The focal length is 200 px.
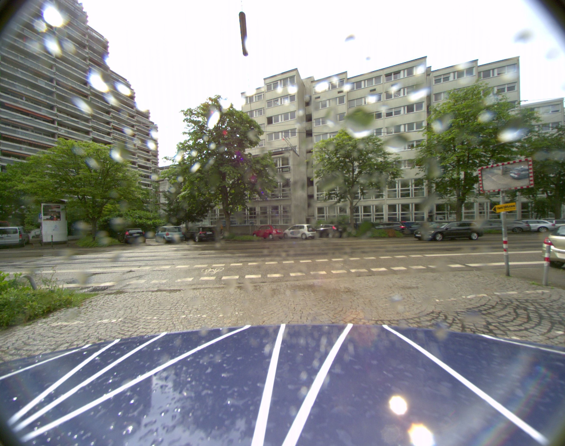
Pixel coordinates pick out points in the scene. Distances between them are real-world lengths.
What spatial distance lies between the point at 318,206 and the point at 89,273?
29708 millimetres

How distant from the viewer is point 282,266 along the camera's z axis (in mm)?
8176

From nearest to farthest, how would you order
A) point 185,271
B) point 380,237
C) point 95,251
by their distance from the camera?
point 185,271 < point 95,251 < point 380,237

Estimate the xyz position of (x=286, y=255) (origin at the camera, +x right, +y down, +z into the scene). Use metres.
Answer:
(0.14, 1.52, 10.01)

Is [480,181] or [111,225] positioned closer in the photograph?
[480,181]

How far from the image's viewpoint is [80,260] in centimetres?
1051

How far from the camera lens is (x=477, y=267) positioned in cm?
734

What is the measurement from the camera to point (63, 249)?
1658 cm

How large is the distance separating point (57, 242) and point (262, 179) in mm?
20251

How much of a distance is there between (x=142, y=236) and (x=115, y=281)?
47.3 feet

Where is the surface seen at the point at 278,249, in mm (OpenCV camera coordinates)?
(-327, 1549, 12770)

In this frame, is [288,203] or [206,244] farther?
[288,203]

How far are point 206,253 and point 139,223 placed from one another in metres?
17.8

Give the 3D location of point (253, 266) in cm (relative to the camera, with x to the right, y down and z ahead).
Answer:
(-125, 171, 827)

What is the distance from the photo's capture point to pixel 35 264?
9.63 meters

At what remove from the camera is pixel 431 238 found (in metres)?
15.4

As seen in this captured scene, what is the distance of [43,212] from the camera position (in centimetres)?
2221

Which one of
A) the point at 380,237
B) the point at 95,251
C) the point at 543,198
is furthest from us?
the point at 543,198

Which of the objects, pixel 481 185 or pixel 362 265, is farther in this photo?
pixel 362 265

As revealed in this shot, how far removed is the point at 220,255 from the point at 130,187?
16358 millimetres

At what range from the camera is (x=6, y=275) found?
758 cm

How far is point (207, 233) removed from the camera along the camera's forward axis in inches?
721

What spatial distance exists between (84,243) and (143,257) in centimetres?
1188
